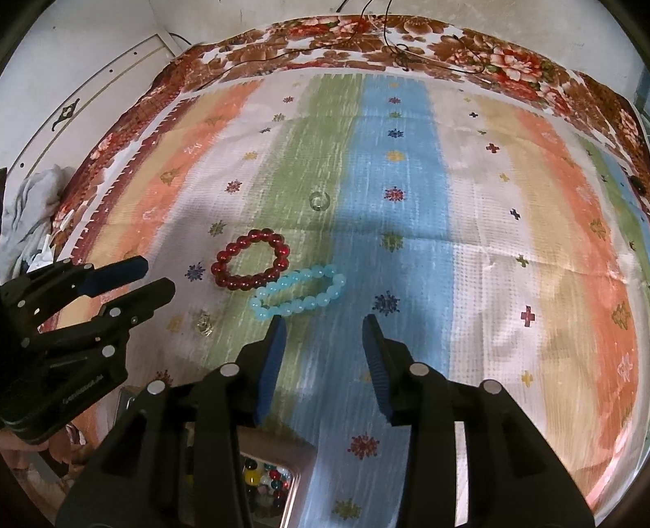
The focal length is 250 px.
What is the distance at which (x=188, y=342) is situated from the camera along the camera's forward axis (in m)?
0.204

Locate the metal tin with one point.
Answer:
[303, 474]

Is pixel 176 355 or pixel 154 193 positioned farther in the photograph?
pixel 154 193

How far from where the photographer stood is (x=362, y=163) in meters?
0.277

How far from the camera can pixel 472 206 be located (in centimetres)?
23.1

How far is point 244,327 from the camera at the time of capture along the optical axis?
8.17 inches

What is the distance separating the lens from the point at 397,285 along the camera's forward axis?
0.208 meters

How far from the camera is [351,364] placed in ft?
0.601

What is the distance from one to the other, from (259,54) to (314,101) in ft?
1.389

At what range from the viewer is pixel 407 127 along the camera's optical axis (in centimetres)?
30.6

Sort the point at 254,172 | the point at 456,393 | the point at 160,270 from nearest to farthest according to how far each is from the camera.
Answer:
the point at 456,393 < the point at 160,270 < the point at 254,172

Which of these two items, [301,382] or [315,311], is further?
[315,311]

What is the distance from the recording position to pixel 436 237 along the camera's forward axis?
223 millimetres

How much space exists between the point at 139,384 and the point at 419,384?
0.262 metres

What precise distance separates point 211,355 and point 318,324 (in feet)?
0.331

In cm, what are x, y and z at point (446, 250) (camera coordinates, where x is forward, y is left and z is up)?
(21.4, -11.2, 1.2)

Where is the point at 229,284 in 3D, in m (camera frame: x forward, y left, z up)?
(0.227, 0.090, -0.019)

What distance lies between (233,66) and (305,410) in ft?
2.731
